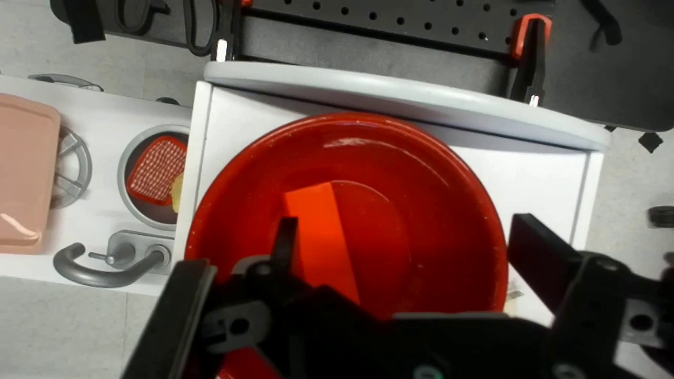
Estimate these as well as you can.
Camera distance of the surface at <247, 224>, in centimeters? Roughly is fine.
I'd estimate 22 cm.
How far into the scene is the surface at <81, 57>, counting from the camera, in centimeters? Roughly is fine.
The surface at <81, 57> sits about 100 cm away.
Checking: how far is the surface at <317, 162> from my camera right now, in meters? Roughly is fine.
Around 0.22 m.
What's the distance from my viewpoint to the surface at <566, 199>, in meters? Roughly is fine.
0.25 m or so.
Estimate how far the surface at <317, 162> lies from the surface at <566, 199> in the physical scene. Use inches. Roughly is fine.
6 in or so.
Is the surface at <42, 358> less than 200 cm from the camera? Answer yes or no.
Yes.
